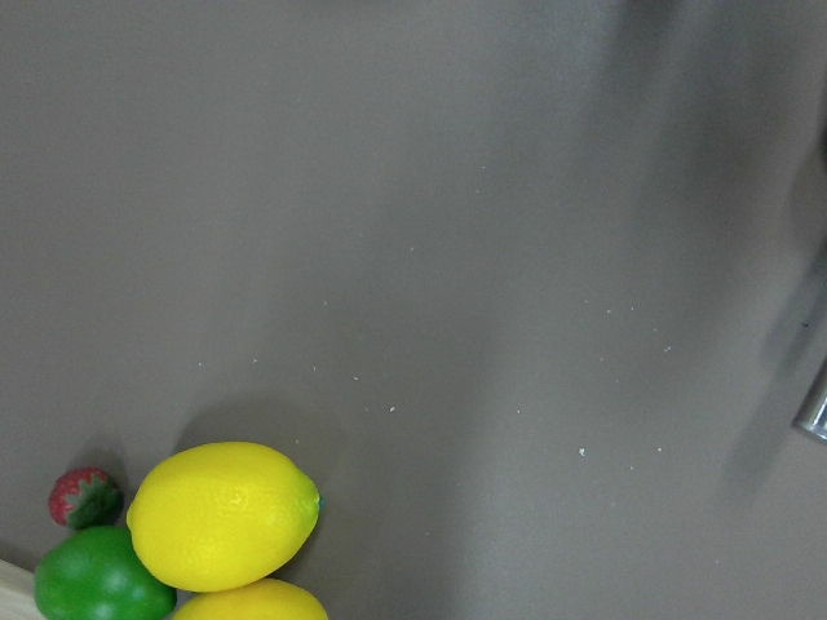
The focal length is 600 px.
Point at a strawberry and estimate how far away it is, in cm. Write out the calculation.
Location: (84, 497)
Endpoints: (80, 469), (90, 525)
Span in pixels = sqrt((90 - 80)^2 + (525 - 469)^2) = 57 px
True span ≈ 2.9 cm
Depth = focal length * true span / span in pixels = 600 * 2.9 / 57 = 30.5 cm
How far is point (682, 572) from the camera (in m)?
0.29
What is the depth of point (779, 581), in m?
0.29
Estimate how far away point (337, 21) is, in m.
0.31
